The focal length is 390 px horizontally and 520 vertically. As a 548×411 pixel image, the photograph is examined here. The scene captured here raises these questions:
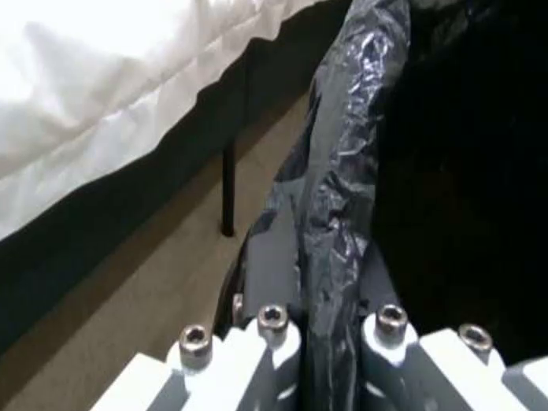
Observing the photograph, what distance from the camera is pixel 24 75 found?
244 millimetres

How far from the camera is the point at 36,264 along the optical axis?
35.9 cm

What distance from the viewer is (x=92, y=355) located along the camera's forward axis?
0.589 metres

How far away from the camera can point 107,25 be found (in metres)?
0.287

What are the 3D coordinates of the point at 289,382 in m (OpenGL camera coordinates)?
(0.004, -0.031, -0.091)

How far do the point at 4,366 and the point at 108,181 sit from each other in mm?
332

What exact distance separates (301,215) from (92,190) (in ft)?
1.115

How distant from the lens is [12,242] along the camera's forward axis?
32.6 cm

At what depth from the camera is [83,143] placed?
1.000ft

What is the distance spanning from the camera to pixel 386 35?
4.91 inches

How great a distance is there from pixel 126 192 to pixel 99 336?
0.262m

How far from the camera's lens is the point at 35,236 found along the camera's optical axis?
34.7cm

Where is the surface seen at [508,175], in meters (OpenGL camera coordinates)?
(0.135, 0.013, -0.223)

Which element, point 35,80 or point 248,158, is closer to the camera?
point 35,80

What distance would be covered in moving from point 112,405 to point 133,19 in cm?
28.2

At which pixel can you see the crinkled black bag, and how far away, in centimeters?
(335, 205), 10.7 centimeters

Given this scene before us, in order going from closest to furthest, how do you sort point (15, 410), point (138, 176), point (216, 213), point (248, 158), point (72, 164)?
point (72, 164) < point (138, 176) < point (15, 410) < point (216, 213) < point (248, 158)

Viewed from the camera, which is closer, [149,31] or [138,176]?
[149,31]
